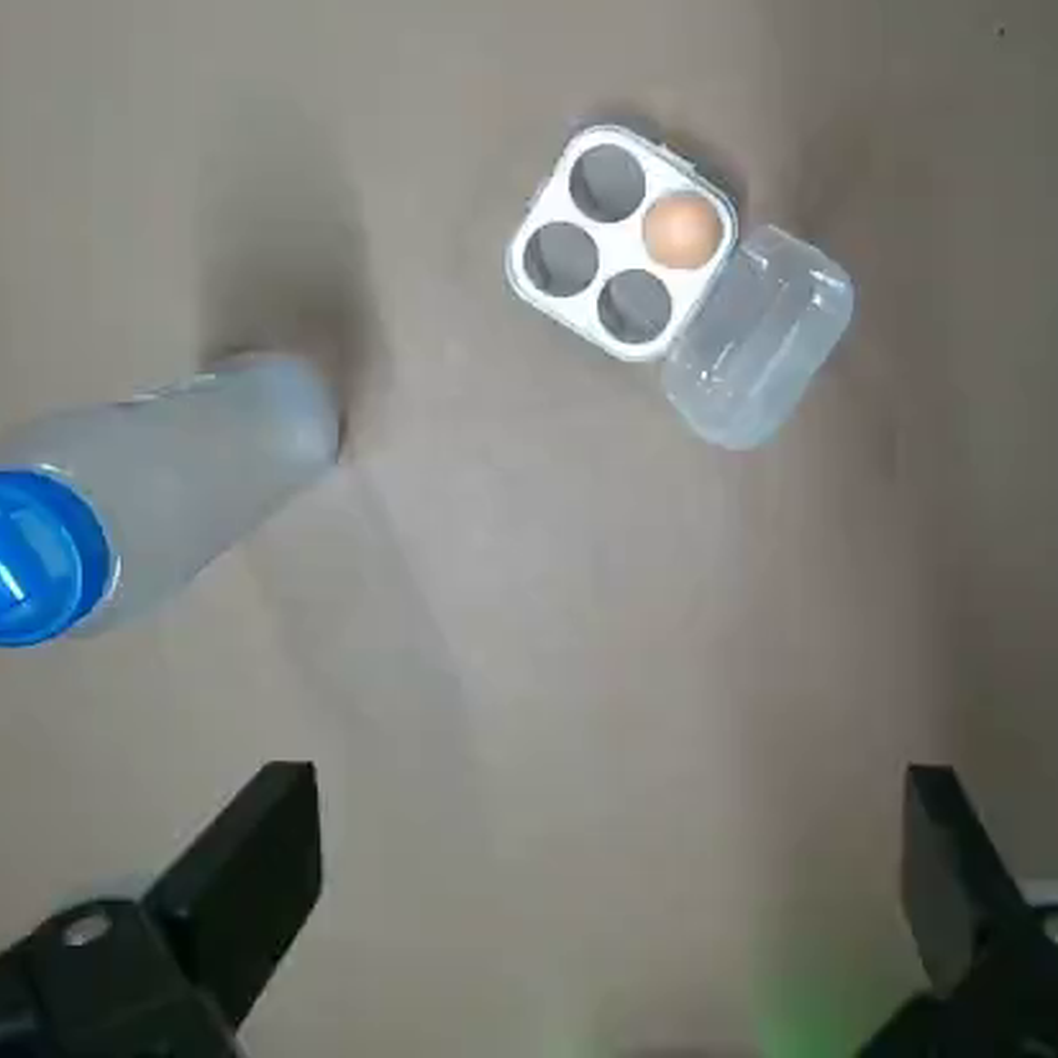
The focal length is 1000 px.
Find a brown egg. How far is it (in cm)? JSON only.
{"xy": [680, 224], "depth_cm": 50.5}
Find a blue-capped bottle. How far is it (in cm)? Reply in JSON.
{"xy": [93, 508], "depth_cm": 35.4}
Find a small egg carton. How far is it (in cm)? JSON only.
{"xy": [582, 265], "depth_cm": 54.6}
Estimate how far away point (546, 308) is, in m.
0.54
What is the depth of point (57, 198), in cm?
55.1
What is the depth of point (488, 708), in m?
0.62
